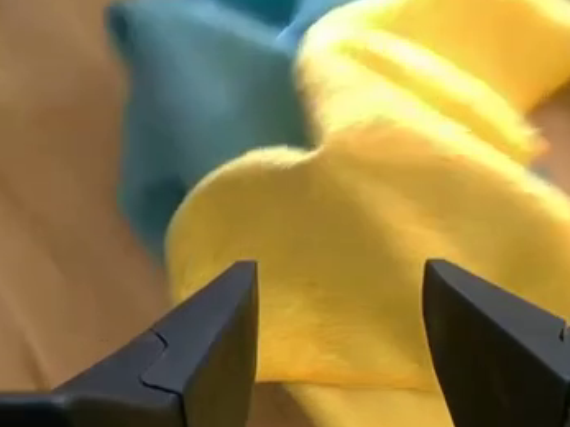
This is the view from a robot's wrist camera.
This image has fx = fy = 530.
- jaws-to-yellow towel near (431, 59) translation: Right 4 cm, up 3 cm, forward 10 cm.
